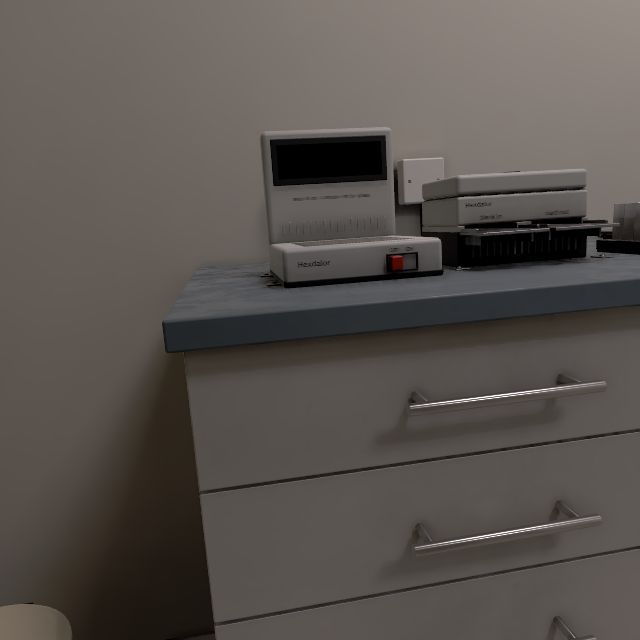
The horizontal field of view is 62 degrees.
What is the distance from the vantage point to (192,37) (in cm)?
97.1

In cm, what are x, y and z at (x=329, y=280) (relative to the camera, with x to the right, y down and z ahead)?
(1.1, -4.5, 61.1)

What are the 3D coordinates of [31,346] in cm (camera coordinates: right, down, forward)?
(-54.7, 5.0, 101.2)

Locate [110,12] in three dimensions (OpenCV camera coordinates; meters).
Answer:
(-0.370, -0.542, 0.941)

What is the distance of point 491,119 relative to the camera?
1.094 meters

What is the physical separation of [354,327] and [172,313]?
0.164 m

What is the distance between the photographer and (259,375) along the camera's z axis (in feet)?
1.643

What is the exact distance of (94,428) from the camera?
105.9 centimetres

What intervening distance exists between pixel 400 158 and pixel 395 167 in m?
0.020

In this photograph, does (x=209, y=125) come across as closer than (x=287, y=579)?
No

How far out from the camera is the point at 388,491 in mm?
545

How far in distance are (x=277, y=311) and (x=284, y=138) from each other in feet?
1.218

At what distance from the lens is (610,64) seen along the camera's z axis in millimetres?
1118

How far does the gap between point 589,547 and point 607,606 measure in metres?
0.084

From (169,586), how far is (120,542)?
14.7cm

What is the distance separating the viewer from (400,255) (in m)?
0.621

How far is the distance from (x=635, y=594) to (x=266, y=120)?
3.057ft

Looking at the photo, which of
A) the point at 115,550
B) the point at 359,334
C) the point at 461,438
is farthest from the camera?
the point at 115,550

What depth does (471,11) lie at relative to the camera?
3.445ft

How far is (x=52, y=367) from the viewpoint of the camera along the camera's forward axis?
1.026 metres

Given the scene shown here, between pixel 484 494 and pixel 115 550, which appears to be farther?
pixel 115 550

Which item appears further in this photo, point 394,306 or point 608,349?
point 608,349

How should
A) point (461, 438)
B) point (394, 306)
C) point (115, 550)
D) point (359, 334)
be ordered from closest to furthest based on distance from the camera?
point (394, 306), point (359, 334), point (461, 438), point (115, 550)
